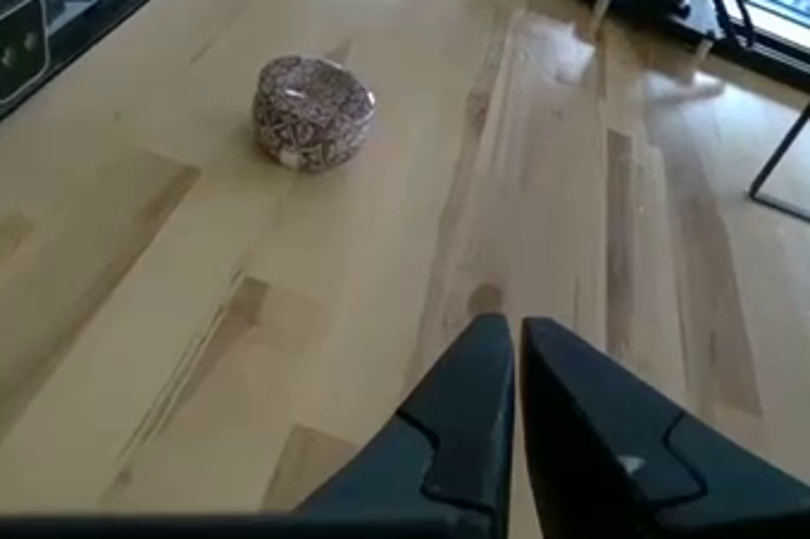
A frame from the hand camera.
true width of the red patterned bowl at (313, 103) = 6.1 cm
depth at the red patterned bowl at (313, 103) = 40.7 cm
